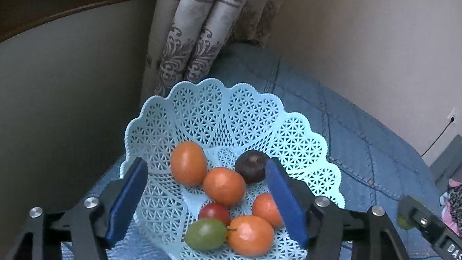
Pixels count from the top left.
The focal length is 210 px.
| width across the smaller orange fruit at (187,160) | 0.03 m |
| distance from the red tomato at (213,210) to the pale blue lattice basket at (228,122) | 0.12 m |
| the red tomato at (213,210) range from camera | 0.16 m |
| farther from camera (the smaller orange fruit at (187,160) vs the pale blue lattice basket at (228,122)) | the pale blue lattice basket |
